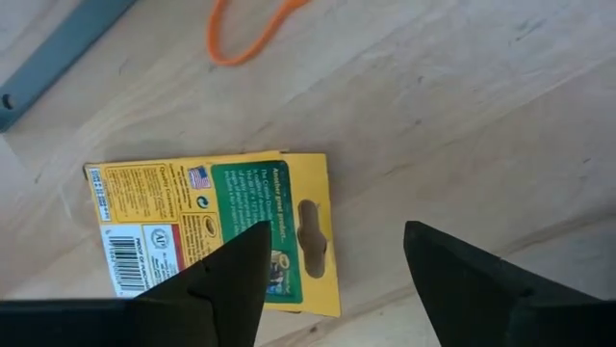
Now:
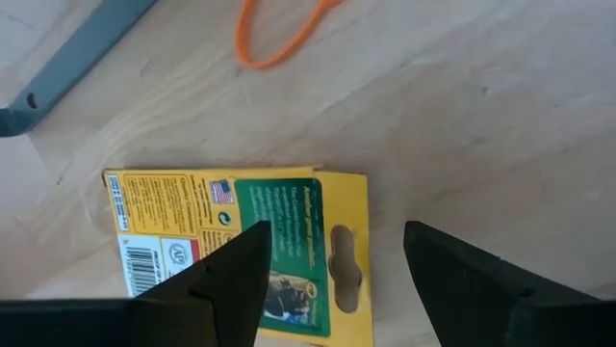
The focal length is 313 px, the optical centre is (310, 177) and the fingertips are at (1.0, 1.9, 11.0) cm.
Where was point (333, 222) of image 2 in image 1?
[299, 198]
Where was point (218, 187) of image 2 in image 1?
[195, 173]
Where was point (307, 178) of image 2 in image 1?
[275, 160]
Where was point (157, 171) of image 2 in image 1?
[138, 162]
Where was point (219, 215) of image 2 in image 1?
[198, 199]
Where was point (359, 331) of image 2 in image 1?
[327, 294]
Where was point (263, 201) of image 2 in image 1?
[237, 184]
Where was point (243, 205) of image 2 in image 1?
[219, 189]
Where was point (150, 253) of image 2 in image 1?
[133, 241]
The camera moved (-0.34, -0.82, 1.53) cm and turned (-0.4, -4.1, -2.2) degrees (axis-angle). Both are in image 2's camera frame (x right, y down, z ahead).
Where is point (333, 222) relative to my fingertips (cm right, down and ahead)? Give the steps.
Same point in image 1: (299, 198)
Lens distortion: small
Without the rotation = (299, 198) rotated by (0.4, 4.1, 2.2) degrees = (321, 196)
Disparity in y = 196 - 222 = -26 px
Pixels from centre = 196 - 177 = 19 px
Depth = (focal length * move down - pixels from centre * move ahead) / disparity = (313 * (-0.82) - 19 * 1.53) / (-26) = (-256.66 - 29.07) / (-26) = -285.73 / (-26) = 11.0 cm
Right of the camera = (x - centre x) * depth / focal length = (333 - 310) * 11.0 / 313 = 0.8 cm
Down from the camera = (y - centre y) * depth / focal length = (222 - 177) * 11.0 / 313 = 1.6 cm
Offset = (right, down, depth) - fingertips = (0.8, 1.6, 11.0) - (1.0, 1.9, 11.0) = (-0.2, -0.3, 0.0) cm
Is that point where the fingertips would close? yes
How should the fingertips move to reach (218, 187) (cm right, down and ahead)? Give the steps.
Same point in image 1: (195, 173)
Lens distortion: small
Without the rotation = (195, 173) rotated by (0.4, 4.1, 2.2) degrees = (220, 167)
Disparity in y = 167 - 187 = -20 px
Pixels from centre = 167 - 177 = -10 px
Depth = (focal length * move down - pixels from centre * move ahead) / disparity = (313 * (-0.82) - (-10) * 1.53) / (-20) = (-256.66 - (-15.3)) / (-20) = -241.36 / (-20) = 12.1 cm
Right of the camera = (x - centre x) * depth / focal length = (218 - 310) * 12.1 / 313 = -3.6 cm
Down from the camera = (y - centre y) * depth / focal length = (187 - 177) * 12.1 / 313 = 0.4 cm
Offset = (right, down, depth) - fingertips = (-3.6, 0.4, 12.1) - (1.0, 1.9, 11.0) = (-4.6, -1.5, 1.1) cm
Is that point where the fingertips would close? no
